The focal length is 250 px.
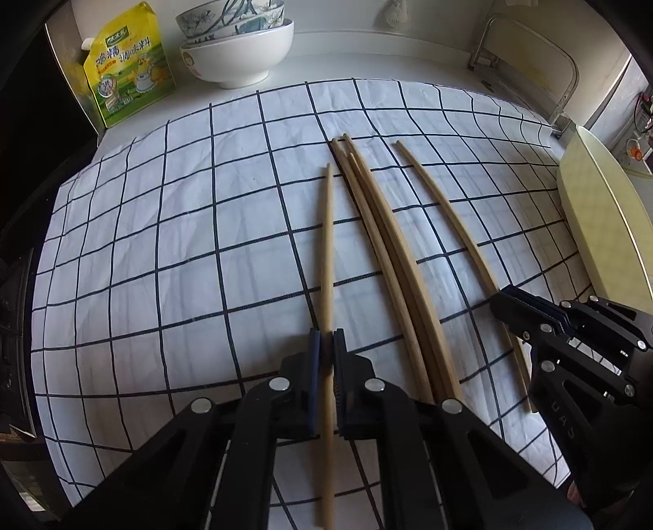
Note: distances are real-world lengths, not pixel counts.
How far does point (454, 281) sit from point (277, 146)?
0.165 metres

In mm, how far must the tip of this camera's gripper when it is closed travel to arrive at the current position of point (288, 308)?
26

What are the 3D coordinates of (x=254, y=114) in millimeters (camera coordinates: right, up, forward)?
(-65, 144, 186)

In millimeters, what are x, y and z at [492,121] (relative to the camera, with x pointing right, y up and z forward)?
(207, 190, 216)

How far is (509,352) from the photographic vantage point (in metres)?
0.129

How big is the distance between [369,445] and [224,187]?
190 mm

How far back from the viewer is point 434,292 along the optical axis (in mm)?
141

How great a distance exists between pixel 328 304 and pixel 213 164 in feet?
0.471

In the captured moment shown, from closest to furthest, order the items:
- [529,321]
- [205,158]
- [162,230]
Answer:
[529,321]
[162,230]
[205,158]

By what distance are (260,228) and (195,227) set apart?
0.048 meters

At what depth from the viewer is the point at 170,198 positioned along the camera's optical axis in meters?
0.161

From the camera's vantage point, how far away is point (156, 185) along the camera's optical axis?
16.5cm

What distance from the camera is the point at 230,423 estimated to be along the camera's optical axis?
0.065m

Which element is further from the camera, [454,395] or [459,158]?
[459,158]

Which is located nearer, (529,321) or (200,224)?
(529,321)

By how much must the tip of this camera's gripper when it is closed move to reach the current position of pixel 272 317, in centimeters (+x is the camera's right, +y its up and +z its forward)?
(-2.9, 1.1, 0.2)

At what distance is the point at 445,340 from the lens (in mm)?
127

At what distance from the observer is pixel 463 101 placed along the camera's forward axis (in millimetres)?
205

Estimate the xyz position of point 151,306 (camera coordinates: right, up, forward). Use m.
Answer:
(-0.111, -0.021, 0.131)

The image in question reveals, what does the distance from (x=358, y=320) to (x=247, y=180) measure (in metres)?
0.123

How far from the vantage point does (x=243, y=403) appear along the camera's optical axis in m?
0.068

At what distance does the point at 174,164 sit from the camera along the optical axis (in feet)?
0.564

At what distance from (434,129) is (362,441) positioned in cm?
26.5

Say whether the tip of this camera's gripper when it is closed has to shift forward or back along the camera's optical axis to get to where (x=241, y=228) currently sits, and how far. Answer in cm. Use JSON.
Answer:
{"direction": "forward", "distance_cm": 2.1}

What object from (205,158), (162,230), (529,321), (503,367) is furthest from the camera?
(205,158)

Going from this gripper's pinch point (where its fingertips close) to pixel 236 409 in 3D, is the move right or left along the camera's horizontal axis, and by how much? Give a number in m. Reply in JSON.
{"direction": "left", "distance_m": 0.030}

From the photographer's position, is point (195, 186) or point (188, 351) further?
point (195, 186)
